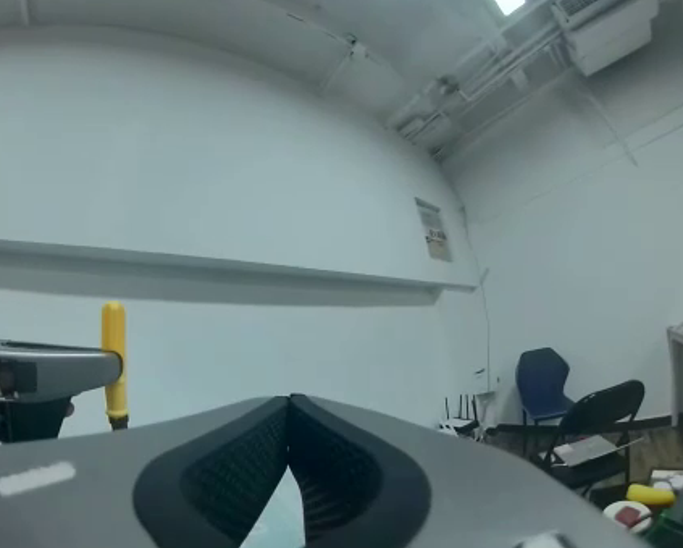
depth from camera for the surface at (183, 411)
The range from the camera to the surface at (183, 411) is 730 millimetres.
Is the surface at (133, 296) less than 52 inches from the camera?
Yes
